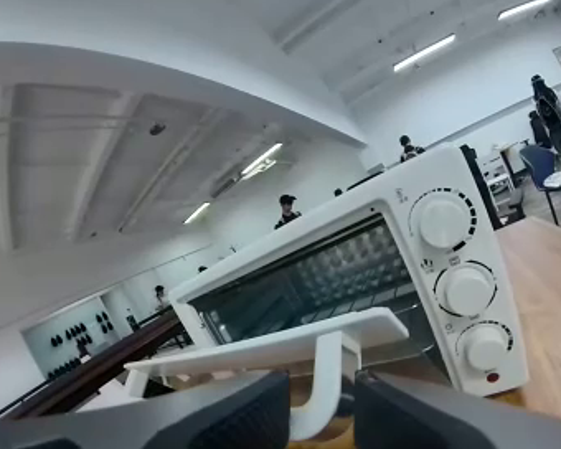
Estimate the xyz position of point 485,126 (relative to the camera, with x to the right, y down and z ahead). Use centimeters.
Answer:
(379.3, -200.4, 368.3)

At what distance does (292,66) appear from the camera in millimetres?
3017

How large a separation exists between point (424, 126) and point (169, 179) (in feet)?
16.652

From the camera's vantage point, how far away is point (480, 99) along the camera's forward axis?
3.610m

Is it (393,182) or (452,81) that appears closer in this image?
(393,182)

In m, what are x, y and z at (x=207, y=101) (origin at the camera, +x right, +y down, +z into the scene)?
(-0.510, -0.835, 1.638)

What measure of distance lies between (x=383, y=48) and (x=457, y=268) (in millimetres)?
4940

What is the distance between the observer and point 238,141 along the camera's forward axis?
4.887m

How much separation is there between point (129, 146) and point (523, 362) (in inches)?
173.51

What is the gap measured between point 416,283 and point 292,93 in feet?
9.074

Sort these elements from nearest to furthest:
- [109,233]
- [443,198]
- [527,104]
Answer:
1. [443,198]
2. [527,104]
3. [109,233]

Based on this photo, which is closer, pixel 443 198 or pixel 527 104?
pixel 443 198

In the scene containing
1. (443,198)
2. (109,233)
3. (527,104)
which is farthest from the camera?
(109,233)

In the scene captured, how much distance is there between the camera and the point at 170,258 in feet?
19.814

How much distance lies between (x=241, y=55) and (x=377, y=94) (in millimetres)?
3576

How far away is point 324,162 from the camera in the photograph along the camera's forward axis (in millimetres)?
5312

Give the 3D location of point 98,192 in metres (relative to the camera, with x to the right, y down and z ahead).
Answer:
(-3.226, -0.620, 4.054)

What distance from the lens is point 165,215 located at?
6.161 metres

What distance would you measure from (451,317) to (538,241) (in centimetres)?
48.7

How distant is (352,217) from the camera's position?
0.208m

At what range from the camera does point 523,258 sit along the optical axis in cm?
37.0

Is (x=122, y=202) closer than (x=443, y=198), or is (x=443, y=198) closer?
(x=443, y=198)

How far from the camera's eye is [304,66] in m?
3.416
